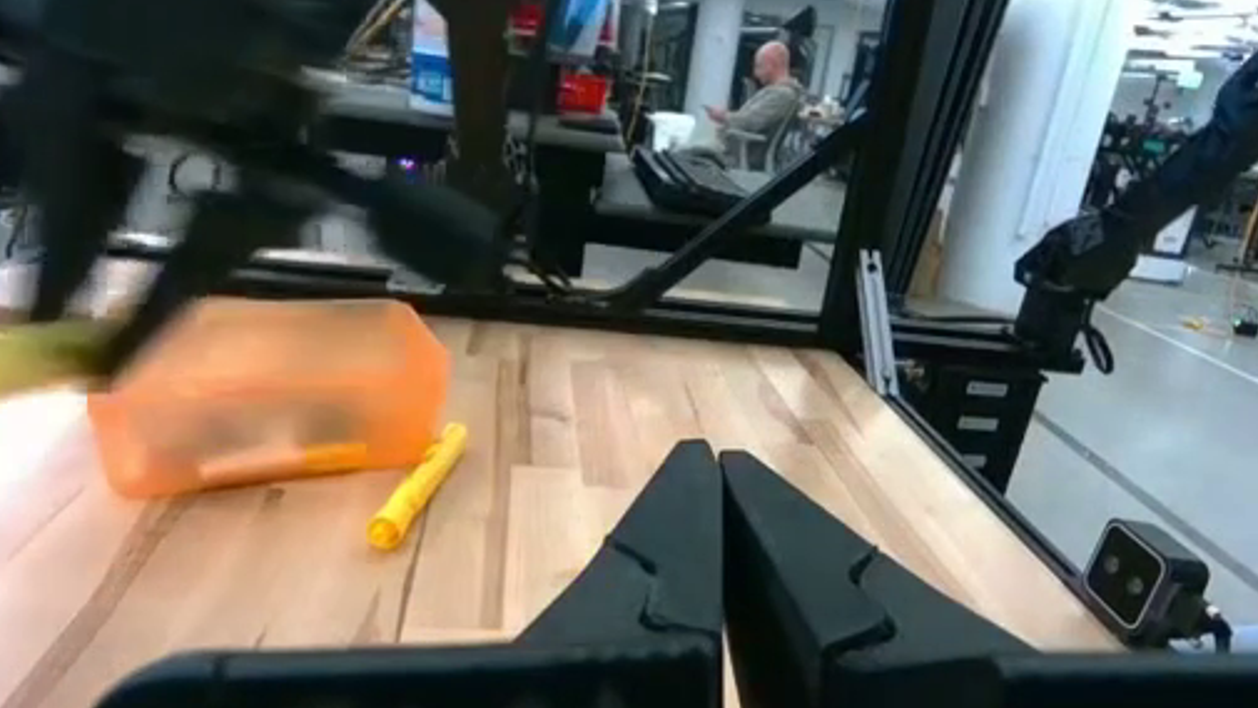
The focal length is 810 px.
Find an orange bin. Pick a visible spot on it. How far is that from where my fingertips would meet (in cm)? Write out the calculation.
Where the fingertips would meet: at (727, 484), depth ≈ 11.0 cm
Orange bin: at (282, 392), depth ≈ 42.9 cm
Forward = object depth − fingertip depth = 42.9 − 11.0 = 31.9 cm
Right of the fingertips ≈ -20.8 cm
Down from the fingertips ≈ 0.7 cm
Distance = √(forward² + right² + down²) = √(31.9² + (-20.8)² + 0.7²) = 38.1 cm
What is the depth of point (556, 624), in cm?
6.2
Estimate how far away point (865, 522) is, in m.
0.49
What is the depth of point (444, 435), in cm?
49.3
